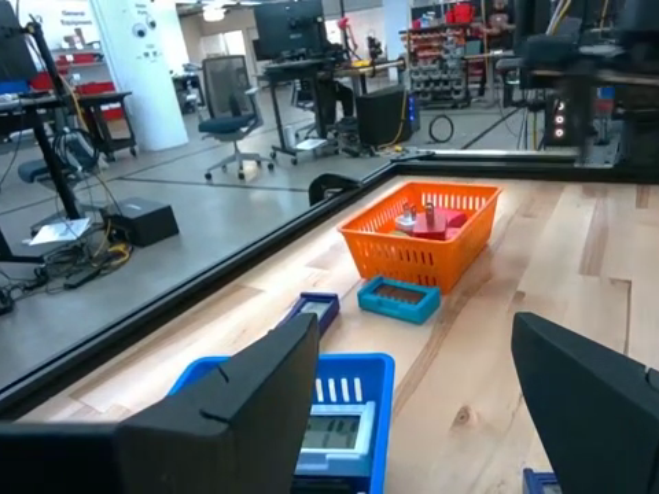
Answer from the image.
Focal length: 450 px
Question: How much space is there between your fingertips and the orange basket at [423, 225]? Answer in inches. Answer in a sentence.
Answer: The straight-line distance between the gripper tips and the orange basket at [423, 225] is 12.8 inches.

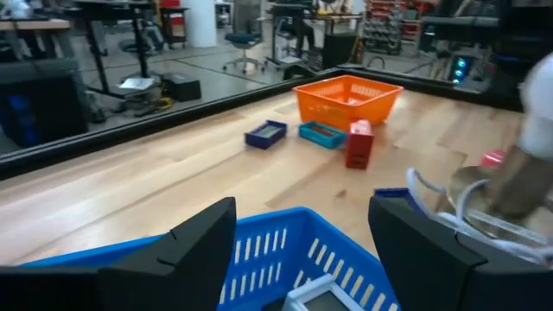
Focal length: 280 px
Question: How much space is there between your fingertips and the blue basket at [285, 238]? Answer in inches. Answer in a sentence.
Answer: The straight-line distance between the gripper tips and the blue basket at [285, 238] is 3.0 inches.

